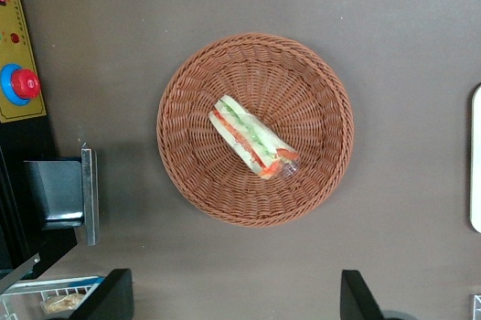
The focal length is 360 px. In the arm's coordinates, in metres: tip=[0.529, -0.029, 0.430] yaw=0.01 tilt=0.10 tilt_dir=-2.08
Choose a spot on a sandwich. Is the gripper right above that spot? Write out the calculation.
Sandwich: pixel (251, 136)
Spot straight below the gripper: (267, 140)
Error right in the image ~ -0.022 m
Error up in the image ~ 0.004 m
Image right, in the arm's axes = (cos(yaw), sin(yaw)) = (cos(0.01), sin(0.01)) = (1.000, 0.010)
Image up, in the arm's axes = (-sin(yaw), cos(yaw)) = (-0.010, 1.000)
Move = error right * image right + error up * image up = -0.022 * (1.000, 0.010) + 0.004 * (-0.010, 1.000) = (-0.022, 0.004) m
New position = tip + move = (0.529, -0.029) + (-0.022, 0.004) = (0.507, -0.025) m
Length of the move = sqrt((-0.022)**2 + 0.004**2) = 0.022 m
Lined up (within 0.02 m)? 0.022 >= 0.02, so no
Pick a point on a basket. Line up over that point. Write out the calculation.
Basket: pixel (324, 112)
Spot straight below the gripper: (267, 140)
Error right in the image ~ 0.085 m
Error up in the image ~ 0.028 m
Image right, in the arm's axes = (cos(yaw), sin(yaw)) = (cos(0.01), sin(0.01)) = (1.000, 0.010)
Image up, in the arm's axes = (-sin(yaw), cos(yaw)) = (-0.010, 1.000)
Move = error right * image right + error up * image up = 0.085 * (1.000, 0.010) + 0.028 * (-0.010, 1.000) = (0.085, 0.029) m
New position = tip + move = (0.529, -0.029) + (0.085, 0.029) = (0.614, 0.000) m
Length of the move = sqrt(0.085**2 + 0.029**2) = 0.090 m
Already lined up (within 0.02 m)? 0.090 >= 0.02, so no
